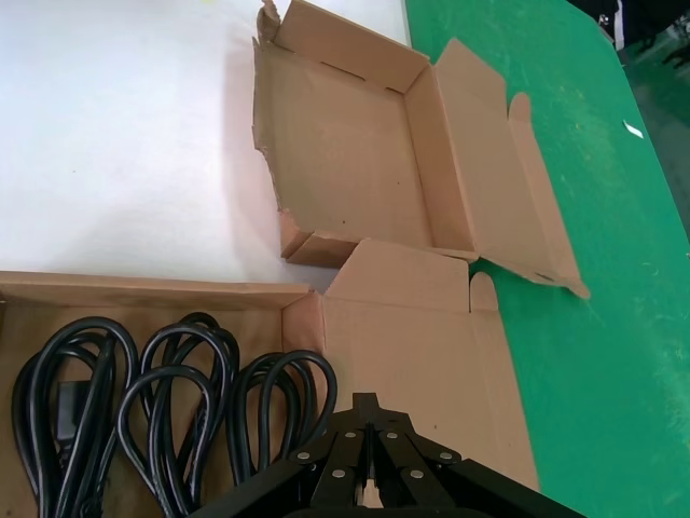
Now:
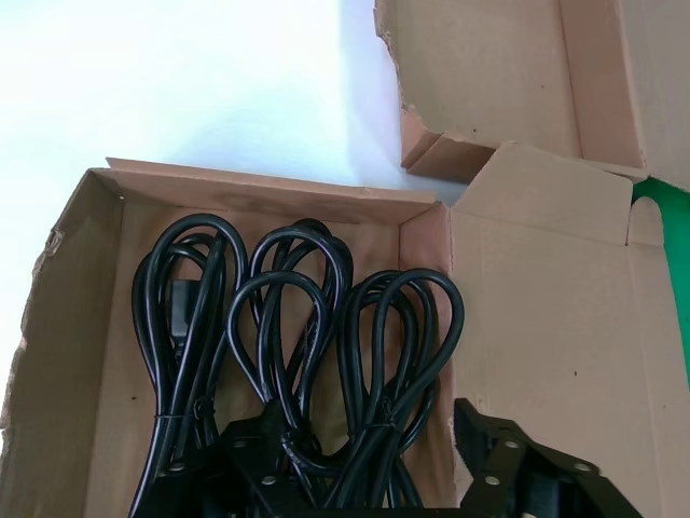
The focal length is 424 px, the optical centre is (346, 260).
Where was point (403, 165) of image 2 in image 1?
[283, 256]
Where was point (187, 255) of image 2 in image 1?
[74, 355]
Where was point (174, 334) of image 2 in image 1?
[59, 437]
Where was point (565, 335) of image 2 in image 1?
[425, 394]
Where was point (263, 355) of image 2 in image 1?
[154, 448]
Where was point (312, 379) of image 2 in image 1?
[202, 464]
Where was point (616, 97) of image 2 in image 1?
[452, 194]
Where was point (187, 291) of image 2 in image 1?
[75, 393]
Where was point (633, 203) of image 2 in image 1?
[471, 278]
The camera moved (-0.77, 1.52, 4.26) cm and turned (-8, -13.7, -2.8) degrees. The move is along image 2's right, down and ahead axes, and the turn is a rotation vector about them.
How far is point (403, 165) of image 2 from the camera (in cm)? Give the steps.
In image 1: (283, 256)
Lens distortion: small
With the camera's turn undone = (283, 256) rotated by (8, 13.7, 2.8) degrees = (387, 196)
Parallax in y = 196 - 165 = 31 px
Pixels from centre = 196 - 260 = -64 px
Depth = (focal length * move down - pixels from centre * move ahead) / parallax = (424 * 1.52 - (-64) * 4.26) / 31 = (644.48 - (-272.64)) / 31 = 917.12 / 31 = 29.6 cm
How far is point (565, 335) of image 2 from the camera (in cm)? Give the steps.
In image 1: (425, 394)
Lens distortion: small
With the camera's turn undone = (425, 394) rotated by (8, 13.7, 2.8) degrees = (526, 345)
Parallax in x = 526 - 565 = -39 px
Pixels from centre = 526 - 346 = 180 px
Depth = (focal length * move right - pixels from centre * move ahead) / parallax = (424 * (-0.77) - 180 * 4.26) / (-39) = (-326.48 - 766.8) / (-39) = -1093.28 / (-39) = 28.0 cm
